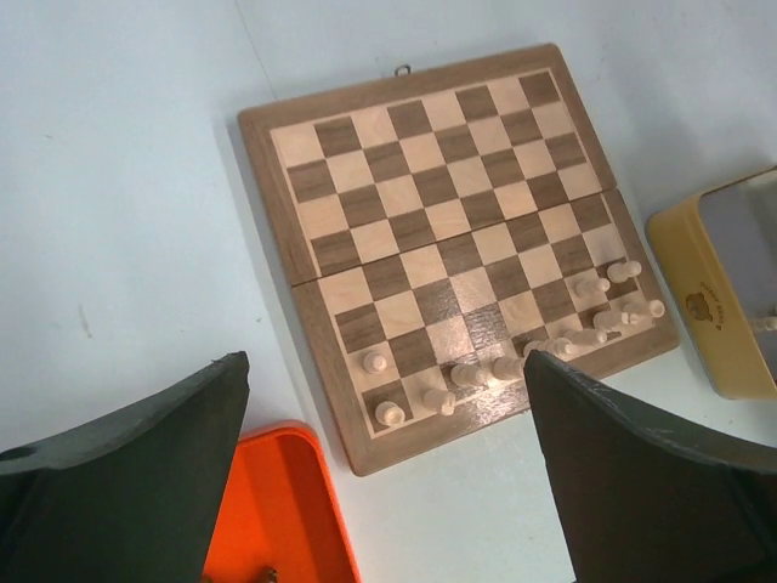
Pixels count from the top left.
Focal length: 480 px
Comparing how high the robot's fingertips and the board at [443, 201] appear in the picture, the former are lower.
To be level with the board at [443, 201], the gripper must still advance 213mm.
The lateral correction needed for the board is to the right.
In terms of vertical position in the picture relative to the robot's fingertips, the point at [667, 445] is further down.
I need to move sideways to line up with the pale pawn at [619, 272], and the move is 183mm right.
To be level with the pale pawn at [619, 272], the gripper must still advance 170mm.
